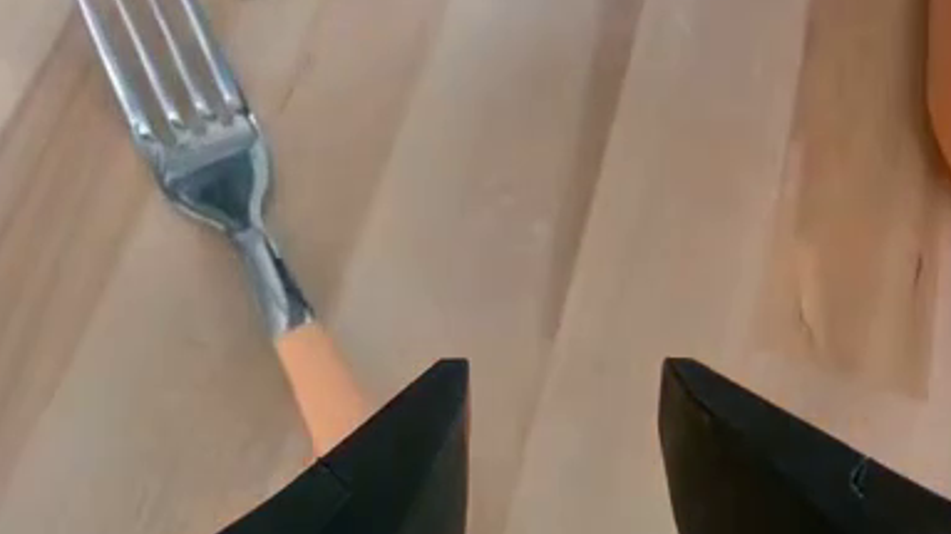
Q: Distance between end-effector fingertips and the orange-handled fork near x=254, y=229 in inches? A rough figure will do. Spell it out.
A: three inches
